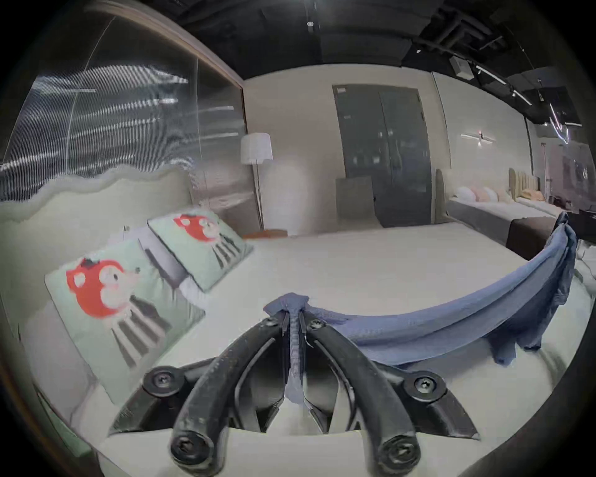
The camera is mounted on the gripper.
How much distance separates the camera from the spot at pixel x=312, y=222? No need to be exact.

105 in.

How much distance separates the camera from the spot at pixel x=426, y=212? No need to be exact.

94 in.

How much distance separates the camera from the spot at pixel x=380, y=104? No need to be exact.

77 in.

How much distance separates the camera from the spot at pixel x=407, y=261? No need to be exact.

25 in.

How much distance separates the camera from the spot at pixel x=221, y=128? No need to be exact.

66 in.

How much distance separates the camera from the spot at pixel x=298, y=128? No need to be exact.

89 in.

